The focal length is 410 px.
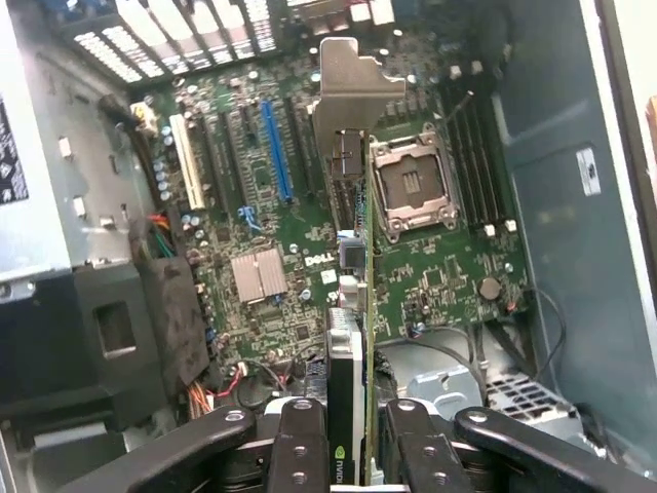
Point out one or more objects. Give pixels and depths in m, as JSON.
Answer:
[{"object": "gpu", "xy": [347, 354], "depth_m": 0.128}, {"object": "empty chip socket", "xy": [411, 185], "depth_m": 0.376}, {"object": "green motherboard", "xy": [431, 277], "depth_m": 0.382}]

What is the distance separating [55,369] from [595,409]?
39.0cm

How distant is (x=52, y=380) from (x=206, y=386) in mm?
133

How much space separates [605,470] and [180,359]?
10.75 inches

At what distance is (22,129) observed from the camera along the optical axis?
0.230 metres

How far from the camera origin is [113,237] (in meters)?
0.287

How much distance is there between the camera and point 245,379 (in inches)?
14.96

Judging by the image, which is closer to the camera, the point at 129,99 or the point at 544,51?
the point at 544,51

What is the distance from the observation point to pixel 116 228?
0.970ft

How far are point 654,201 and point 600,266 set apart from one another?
0.197 ft

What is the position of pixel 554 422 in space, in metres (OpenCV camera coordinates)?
(0.174, 0.132, 0.307)

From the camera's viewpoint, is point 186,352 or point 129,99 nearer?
point 186,352

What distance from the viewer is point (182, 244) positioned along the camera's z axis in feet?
1.194

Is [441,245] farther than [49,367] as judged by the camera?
Yes

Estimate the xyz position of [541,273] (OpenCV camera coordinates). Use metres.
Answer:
(0.192, 0.020, 0.361)

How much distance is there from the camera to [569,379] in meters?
0.354

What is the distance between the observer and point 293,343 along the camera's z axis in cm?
38.1

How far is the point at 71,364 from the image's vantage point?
0.232 meters
